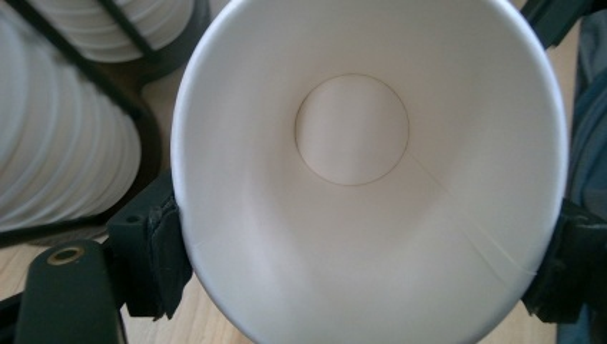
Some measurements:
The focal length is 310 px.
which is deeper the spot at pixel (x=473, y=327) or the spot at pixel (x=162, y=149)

the spot at pixel (x=162, y=149)

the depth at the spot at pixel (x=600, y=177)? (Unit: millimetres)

about 209 mm

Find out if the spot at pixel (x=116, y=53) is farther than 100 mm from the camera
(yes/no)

yes

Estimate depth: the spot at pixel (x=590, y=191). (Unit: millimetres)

about 206 mm

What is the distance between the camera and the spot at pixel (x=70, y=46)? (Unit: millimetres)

about 120 mm

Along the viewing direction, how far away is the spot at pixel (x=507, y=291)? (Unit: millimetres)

about 62 mm

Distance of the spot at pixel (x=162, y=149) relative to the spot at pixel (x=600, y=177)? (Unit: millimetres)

about 290 mm

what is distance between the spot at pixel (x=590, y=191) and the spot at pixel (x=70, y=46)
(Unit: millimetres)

about 302 mm

